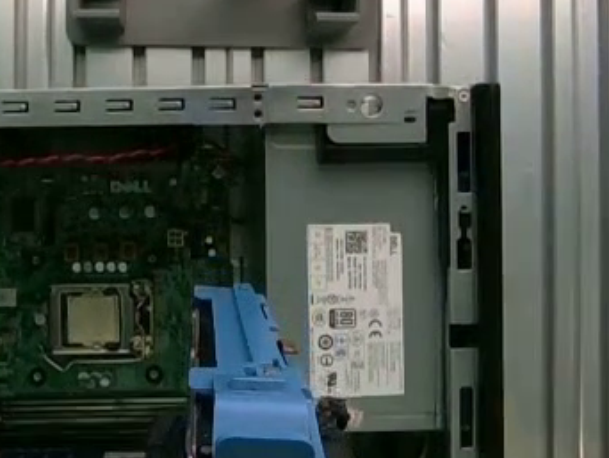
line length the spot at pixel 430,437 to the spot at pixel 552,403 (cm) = 21
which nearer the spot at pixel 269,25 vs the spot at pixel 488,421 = spot at pixel 488,421
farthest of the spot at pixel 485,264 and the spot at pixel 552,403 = spot at pixel 552,403
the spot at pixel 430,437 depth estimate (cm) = 35
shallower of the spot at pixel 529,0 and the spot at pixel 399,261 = spot at pixel 399,261
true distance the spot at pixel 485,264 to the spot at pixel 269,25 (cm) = 23
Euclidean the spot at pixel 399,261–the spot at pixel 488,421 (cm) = 8
